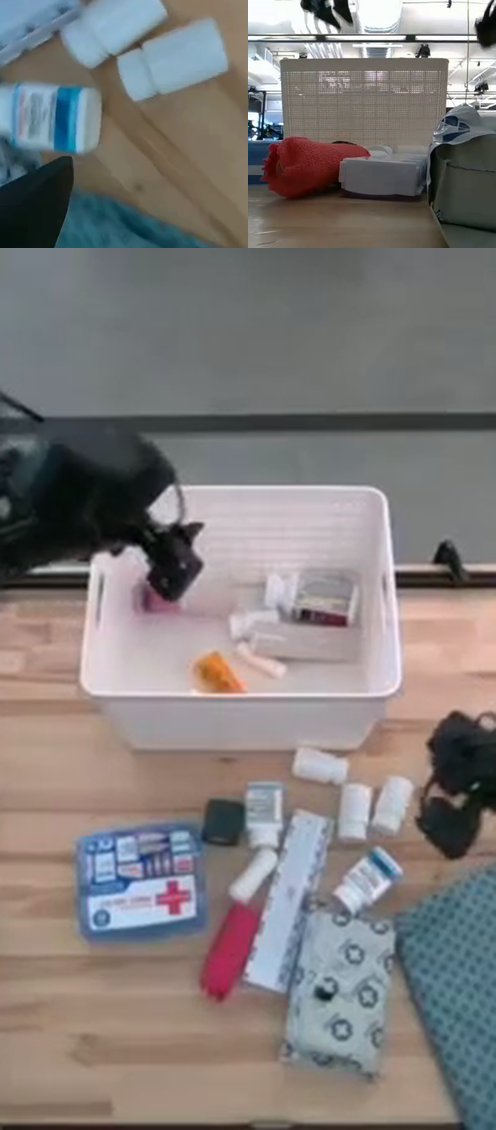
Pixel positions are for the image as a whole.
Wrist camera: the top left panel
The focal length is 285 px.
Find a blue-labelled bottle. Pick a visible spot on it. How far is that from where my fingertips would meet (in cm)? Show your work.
Where the fingertips would meet: pixel (179, 173), depth ≈ 10.9 cm
Blue-labelled bottle: pixel (40, 117), depth ≈ 20.3 cm
Ahead = object depth - fingertip depth = 20.3 - 10.9 = 9.4 cm
Right of the fingertips ≈ -9.0 cm
Down from the fingertips ≈ -2.4 cm
Straight-line distance = √(ahead² + right² + down²) = √(9.4² + (-9.0)² + (-2.4)²) = 13.2 cm
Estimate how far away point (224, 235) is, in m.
0.224
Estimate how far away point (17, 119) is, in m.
0.207
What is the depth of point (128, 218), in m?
0.226
